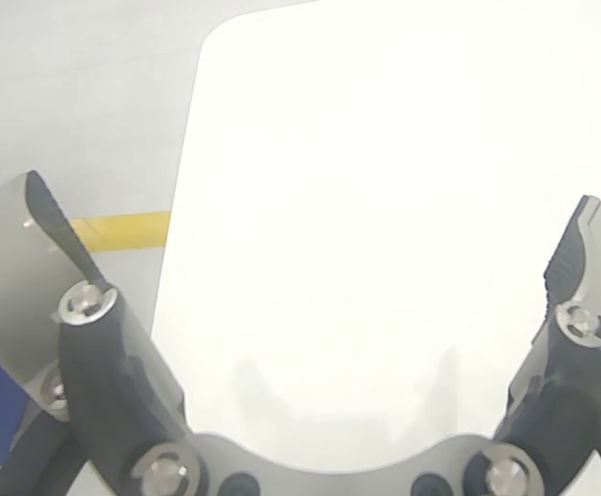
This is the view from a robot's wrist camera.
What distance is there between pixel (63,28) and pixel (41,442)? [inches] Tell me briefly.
Around 83.3 inches.
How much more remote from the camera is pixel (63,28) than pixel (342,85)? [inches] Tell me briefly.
Roughly 53.8 inches.
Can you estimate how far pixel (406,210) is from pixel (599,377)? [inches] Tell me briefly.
Somewhere around 10.7 inches.
